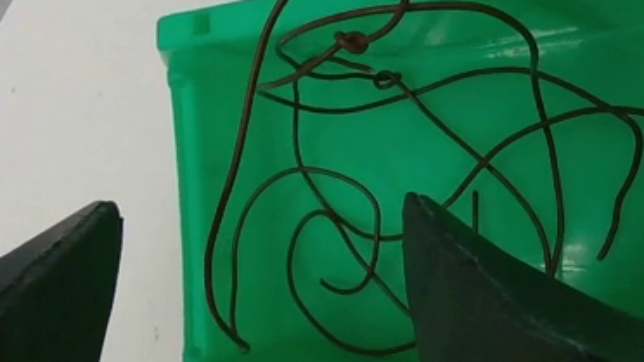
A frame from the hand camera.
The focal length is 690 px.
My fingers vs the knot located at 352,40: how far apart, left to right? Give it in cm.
right by 2.2 centimetres
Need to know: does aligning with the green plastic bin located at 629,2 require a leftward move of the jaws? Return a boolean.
false
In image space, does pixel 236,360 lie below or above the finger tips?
below
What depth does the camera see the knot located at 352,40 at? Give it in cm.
~16.4 centimetres
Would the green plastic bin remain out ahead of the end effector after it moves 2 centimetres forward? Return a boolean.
true
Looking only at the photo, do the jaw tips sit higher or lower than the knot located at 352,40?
lower
